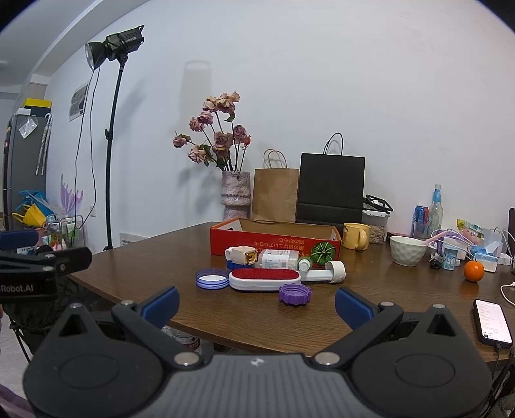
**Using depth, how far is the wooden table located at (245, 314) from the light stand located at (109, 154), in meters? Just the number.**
1.042

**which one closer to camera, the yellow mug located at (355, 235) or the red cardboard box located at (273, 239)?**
red cardboard box

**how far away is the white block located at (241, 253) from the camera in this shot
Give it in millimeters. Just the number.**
483

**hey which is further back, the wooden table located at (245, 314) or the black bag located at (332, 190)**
black bag

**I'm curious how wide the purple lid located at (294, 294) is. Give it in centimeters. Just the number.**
5.4

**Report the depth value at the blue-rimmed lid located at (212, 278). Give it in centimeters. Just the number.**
43.2

